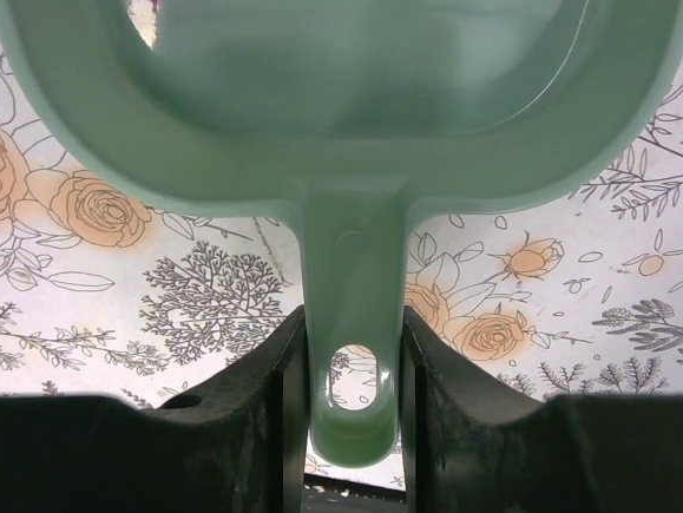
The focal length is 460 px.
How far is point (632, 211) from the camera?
153 mm

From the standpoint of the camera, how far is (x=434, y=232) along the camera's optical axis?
15.4 cm

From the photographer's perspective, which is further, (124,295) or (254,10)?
(124,295)

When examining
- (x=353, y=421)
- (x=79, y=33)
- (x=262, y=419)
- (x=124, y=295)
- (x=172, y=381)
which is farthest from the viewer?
(x=172, y=381)

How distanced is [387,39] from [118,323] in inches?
5.22

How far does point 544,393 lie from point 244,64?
184mm

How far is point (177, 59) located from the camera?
12.2cm

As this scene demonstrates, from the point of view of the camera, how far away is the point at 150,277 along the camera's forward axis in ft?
0.520

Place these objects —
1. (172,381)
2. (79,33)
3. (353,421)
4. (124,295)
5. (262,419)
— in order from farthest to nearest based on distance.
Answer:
1. (172,381)
2. (124,295)
3. (353,421)
4. (79,33)
5. (262,419)

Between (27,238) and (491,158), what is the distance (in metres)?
0.142

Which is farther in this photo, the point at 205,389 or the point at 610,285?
the point at 610,285

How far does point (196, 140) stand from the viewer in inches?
4.93

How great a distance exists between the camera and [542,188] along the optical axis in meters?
0.106

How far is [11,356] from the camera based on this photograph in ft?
0.577

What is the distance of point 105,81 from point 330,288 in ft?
0.244

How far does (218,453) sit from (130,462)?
1.7cm

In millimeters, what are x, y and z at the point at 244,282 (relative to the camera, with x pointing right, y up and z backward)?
(-33, -9, -162)

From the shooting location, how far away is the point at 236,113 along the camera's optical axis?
0.420ft

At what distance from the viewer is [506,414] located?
65mm

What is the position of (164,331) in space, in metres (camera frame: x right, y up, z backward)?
(-0.065, -0.028, -0.173)

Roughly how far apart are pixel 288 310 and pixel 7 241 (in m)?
0.092

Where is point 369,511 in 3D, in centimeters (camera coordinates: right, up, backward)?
(1.6, -14.2, -25.4)

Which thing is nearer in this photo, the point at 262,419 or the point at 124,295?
the point at 262,419
